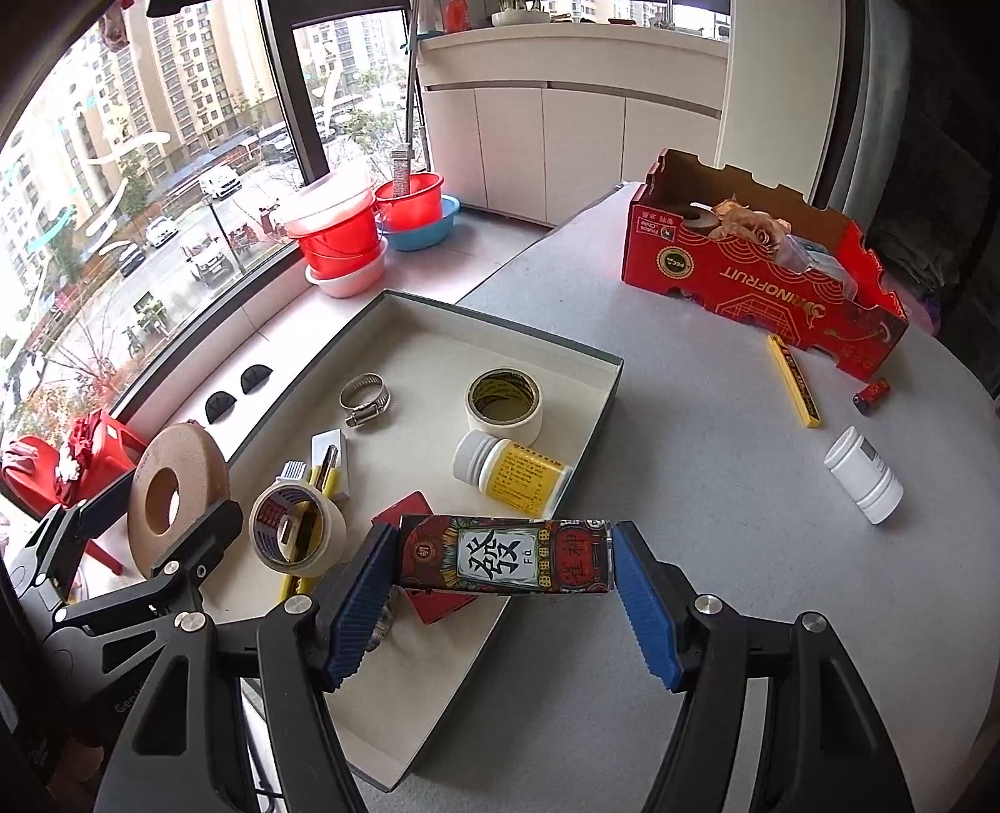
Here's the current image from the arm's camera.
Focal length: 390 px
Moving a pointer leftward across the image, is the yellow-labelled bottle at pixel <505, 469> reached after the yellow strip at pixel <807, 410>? yes
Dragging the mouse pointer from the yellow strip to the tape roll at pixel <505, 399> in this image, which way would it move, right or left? left
